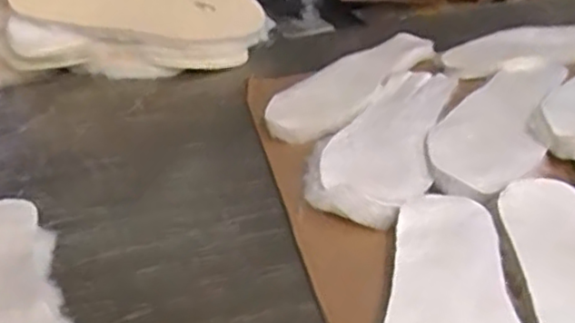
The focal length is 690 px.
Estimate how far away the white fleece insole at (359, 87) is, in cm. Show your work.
Edge pixels: (269, 133), (433, 42)
Real size: about 19.2 cm
Size in pixels = sqrt((433 - 269)^2 + (133 - 42)^2) = 188 px
Distance = focal length * real size / size in pixels = 690 * 19.2 / 188 = 70.5 cm
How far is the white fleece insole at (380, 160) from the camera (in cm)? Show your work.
Edge pixels: (416, 72), (369, 228)
Real size: about 14.2 cm
Size in pixels = sqrt((416 - 369)^2 + (228 - 72)^2) = 163 px
Distance = focal length * real size / size in pixels = 690 * 14.2 / 163 = 60.1 cm
